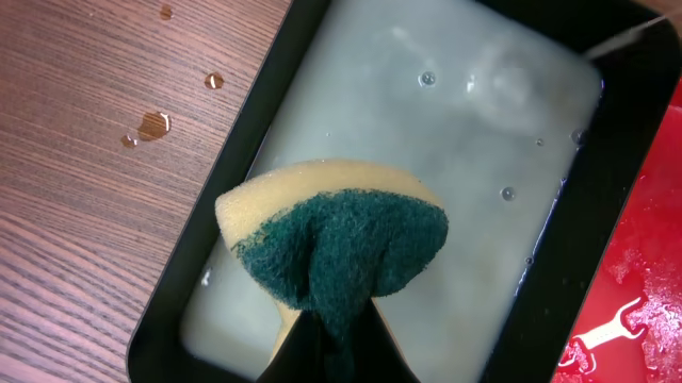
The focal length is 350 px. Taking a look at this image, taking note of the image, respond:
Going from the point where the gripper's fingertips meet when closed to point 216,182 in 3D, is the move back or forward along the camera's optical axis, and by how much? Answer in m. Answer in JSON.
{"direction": "forward", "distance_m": 0.064}

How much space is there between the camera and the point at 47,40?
19.1cm

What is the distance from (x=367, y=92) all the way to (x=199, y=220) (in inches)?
4.48

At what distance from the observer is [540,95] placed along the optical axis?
205mm

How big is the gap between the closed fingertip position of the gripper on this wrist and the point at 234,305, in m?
0.116

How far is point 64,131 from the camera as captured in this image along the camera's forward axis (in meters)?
0.190

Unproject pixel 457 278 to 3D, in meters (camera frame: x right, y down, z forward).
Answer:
(0.067, 0.050, 0.200)

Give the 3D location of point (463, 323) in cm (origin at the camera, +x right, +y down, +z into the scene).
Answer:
(7.0, 7.7, 20.0)

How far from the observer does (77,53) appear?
0.629 feet

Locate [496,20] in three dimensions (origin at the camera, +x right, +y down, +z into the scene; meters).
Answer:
(0.092, -0.102, 0.204)

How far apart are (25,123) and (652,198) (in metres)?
0.368

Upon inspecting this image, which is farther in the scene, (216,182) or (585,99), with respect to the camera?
(585,99)

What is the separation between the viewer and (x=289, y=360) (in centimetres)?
6.2

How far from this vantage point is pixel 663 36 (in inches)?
6.74

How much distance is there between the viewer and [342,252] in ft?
0.243

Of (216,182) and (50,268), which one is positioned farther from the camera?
(50,268)

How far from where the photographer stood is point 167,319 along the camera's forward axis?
17.4 centimetres

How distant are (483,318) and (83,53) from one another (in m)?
0.274

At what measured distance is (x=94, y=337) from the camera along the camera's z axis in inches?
7.46

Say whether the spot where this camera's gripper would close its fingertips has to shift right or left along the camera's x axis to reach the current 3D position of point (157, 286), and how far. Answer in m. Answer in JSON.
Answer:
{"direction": "left", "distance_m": 0.080}

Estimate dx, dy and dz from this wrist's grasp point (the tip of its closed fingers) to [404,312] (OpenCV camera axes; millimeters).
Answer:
(37, 35, 103)

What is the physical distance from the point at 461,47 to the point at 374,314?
0.586 feet

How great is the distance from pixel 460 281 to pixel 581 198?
8.1cm

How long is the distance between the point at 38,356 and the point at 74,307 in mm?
32

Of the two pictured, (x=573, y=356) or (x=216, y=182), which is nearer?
(x=216, y=182)
